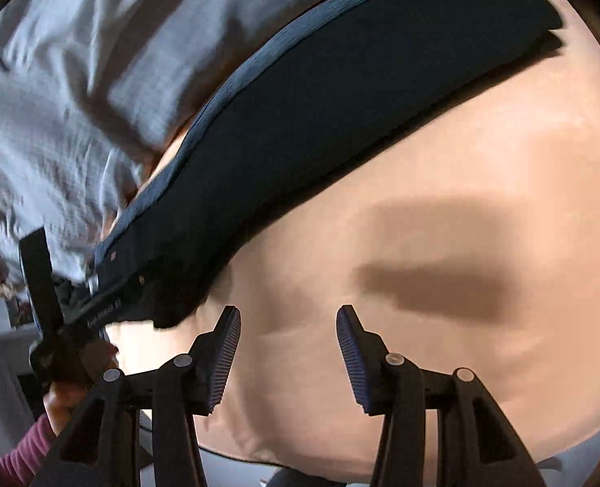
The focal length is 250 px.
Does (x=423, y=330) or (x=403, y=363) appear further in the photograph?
(x=423, y=330)

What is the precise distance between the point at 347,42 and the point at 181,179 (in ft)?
0.715

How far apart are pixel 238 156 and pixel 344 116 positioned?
0.303 ft

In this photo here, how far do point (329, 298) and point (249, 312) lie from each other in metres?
0.082

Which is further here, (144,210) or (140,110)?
(144,210)

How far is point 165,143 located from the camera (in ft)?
0.860

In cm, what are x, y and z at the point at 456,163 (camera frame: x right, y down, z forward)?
(10.6, -5.4, 14.0)

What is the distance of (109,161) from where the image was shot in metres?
0.247

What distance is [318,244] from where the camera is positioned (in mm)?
191

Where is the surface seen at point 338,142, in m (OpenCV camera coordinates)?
(0.027, -0.071, 0.166)

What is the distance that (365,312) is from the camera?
6.94 inches

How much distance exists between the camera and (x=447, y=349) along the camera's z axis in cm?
14.3

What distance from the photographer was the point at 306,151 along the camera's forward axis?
0.173m

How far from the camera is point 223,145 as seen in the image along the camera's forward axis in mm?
204

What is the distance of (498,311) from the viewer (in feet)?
0.416

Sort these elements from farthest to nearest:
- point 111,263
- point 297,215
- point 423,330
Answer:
point 111,263 > point 297,215 > point 423,330

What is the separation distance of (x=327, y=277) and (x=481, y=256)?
115mm

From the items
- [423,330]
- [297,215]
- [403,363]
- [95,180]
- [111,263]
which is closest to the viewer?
[403,363]

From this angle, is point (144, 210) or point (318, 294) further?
point (144, 210)

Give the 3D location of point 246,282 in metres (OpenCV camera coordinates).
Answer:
(-0.050, 0.037, 0.229)

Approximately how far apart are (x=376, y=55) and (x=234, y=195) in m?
0.158

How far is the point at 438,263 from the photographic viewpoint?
15.1cm

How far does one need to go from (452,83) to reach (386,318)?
6.92 inches
